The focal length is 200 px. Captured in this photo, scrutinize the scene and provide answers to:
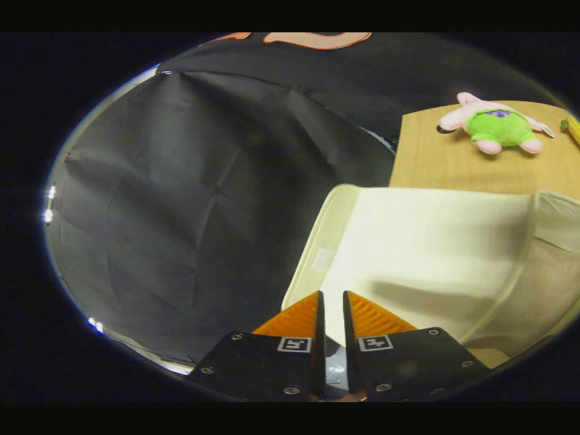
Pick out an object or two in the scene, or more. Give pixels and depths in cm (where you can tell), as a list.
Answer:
- wooden table [452, 163]: 27.2 cm
- cream fabric storage box [548, 284]
- black cloth booth wall [199, 199]: 60.6 cm

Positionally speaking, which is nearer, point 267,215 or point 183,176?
point 183,176

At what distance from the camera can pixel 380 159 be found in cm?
86.8

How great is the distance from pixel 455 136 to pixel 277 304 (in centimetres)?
87.8

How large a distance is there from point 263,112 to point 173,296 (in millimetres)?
816

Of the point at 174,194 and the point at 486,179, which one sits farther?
the point at 174,194

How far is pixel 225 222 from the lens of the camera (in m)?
0.653

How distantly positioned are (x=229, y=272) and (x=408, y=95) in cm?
94.6

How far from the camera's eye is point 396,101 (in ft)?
1.684

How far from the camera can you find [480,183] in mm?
213

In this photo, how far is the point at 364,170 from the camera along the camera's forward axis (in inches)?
33.15

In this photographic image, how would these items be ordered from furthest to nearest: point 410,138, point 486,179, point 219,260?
point 219,260 → point 410,138 → point 486,179

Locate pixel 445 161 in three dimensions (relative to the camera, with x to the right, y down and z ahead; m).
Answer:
(0.299, -0.137, 0.288)

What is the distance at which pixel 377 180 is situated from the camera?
2.926ft

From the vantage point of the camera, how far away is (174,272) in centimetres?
56.9

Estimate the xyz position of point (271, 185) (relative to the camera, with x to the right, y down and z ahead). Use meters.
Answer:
(-0.069, -0.131, 0.708)

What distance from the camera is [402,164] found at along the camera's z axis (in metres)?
0.389

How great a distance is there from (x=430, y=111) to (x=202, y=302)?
99.9 centimetres
